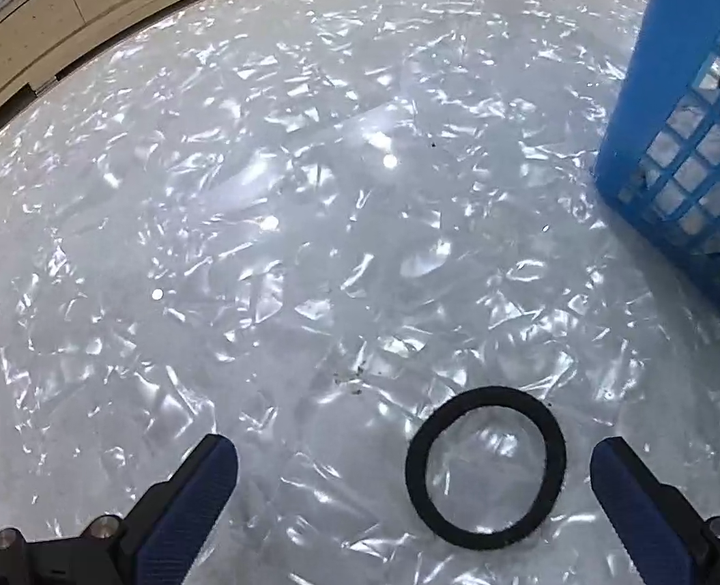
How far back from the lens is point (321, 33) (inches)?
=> 8.0 inches
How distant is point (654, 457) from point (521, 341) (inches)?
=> 2.5 inches
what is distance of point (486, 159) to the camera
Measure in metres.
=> 0.158 metres
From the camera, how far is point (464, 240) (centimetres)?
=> 14.4 centimetres
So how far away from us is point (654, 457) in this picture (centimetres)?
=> 10.6 centimetres
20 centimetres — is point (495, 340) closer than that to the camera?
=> Yes
